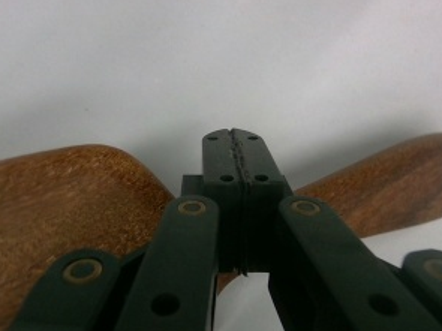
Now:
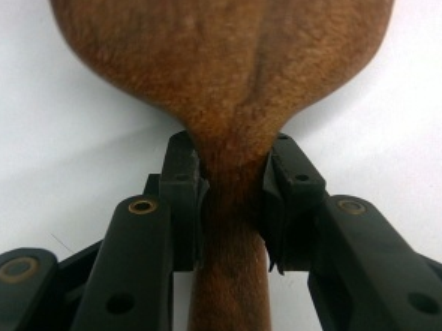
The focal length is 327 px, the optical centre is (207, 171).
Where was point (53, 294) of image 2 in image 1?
on the gripper
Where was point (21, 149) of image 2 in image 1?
out of view
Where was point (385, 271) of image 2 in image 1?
on the gripper
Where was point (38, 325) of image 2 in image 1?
on the gripper
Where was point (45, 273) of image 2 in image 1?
on the gripper
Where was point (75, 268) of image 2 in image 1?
on the gripper
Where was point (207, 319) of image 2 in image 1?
out of view
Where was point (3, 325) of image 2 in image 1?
on the gripper
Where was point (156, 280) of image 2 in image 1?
on the gripper
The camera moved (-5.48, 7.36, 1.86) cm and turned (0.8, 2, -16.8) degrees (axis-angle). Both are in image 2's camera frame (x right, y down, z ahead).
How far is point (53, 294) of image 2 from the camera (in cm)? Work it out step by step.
Match in image 1: it moves with the camera, so can't triangulate
Depth ≈ 5.9 cm
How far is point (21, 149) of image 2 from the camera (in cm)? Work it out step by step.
Match in image 1: out of view, so can't triangulate
Depth ≈ 10.2 cm
